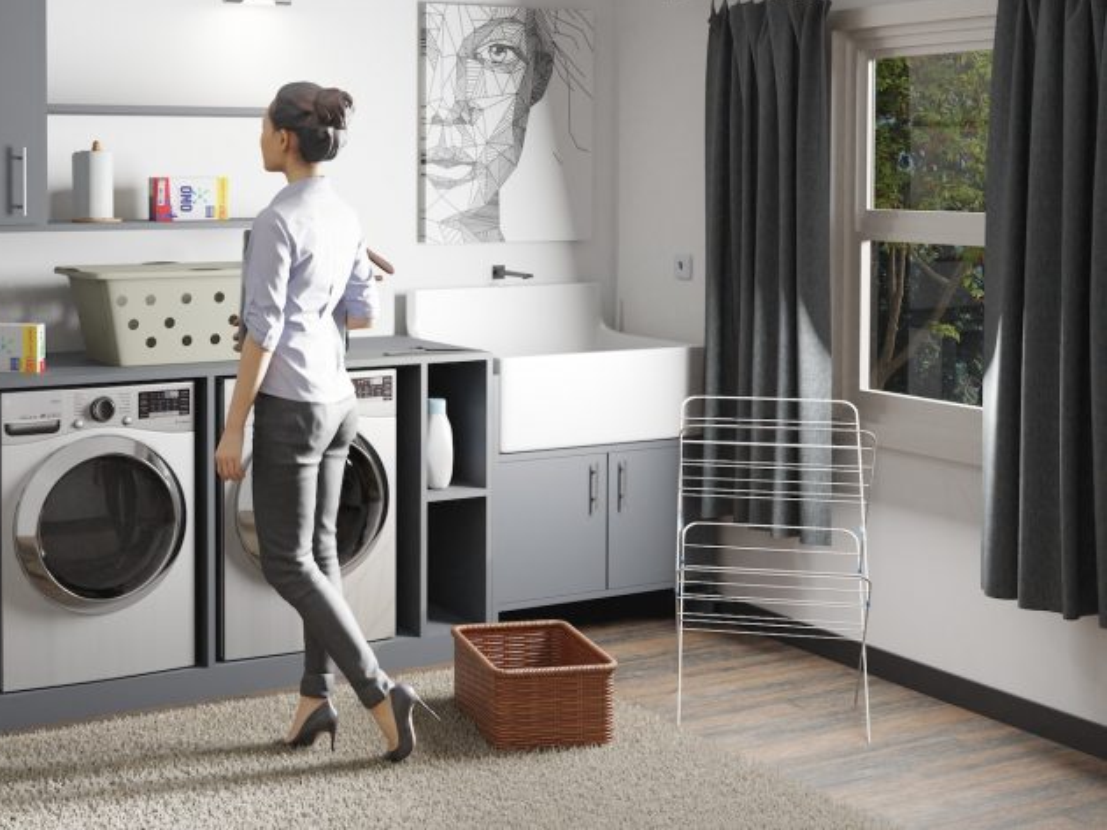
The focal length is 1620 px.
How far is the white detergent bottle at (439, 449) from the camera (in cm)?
470.7
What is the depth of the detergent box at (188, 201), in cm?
466.8
